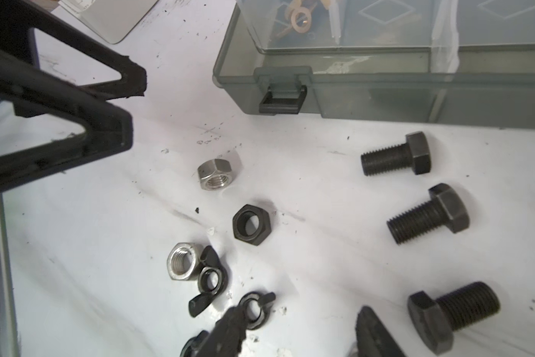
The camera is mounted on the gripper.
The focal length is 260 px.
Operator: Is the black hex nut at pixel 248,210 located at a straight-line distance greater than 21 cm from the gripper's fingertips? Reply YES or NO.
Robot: NO
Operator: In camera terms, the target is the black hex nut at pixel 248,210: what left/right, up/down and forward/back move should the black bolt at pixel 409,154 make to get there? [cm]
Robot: left by 10.3 cm, down by 3.5 cm, forward by 1.9 cm
